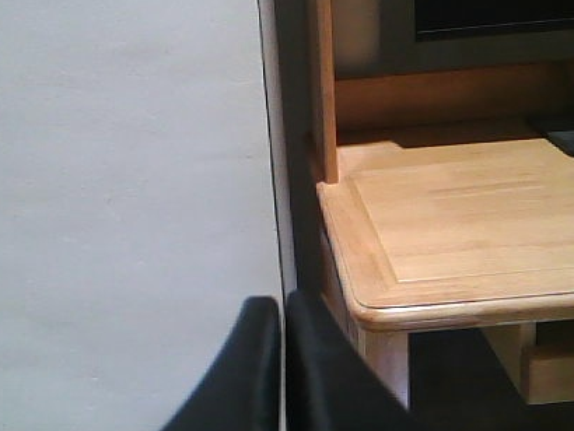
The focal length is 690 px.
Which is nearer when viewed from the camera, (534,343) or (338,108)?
(534,343)

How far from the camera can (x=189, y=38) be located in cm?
77.2

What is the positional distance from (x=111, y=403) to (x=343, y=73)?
0.580 metres

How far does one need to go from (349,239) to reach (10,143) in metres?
0.417

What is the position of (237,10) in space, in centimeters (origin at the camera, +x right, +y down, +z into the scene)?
(-5.5, -22.9, 76.2)

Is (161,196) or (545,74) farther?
(545,74)

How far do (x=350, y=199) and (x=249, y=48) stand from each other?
20.8cm

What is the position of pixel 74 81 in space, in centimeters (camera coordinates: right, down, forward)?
(-24.2, -15.3, 78.5)

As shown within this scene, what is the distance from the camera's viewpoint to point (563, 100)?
3.427 feet

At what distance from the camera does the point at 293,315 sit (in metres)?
0.110

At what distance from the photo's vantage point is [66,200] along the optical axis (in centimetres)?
84.1

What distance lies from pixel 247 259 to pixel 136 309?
159mm

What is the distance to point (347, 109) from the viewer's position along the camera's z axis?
1043mm

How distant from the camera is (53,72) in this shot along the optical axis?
0.779 m

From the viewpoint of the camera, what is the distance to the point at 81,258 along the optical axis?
871 millimetres

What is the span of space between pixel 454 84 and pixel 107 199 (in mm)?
537

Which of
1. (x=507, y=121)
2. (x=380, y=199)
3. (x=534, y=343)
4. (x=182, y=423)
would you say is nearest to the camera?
(x=182, y=423)

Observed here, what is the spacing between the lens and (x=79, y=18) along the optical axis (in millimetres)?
757

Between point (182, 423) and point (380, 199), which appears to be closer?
point (182, 423)

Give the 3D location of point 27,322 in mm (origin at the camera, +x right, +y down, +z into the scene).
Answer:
(-332, 137, 902)

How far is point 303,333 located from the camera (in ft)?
0.337

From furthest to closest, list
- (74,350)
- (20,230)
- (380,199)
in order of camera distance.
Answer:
(74,350) > (20,230) > (380,199)

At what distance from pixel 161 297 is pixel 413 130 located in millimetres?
437
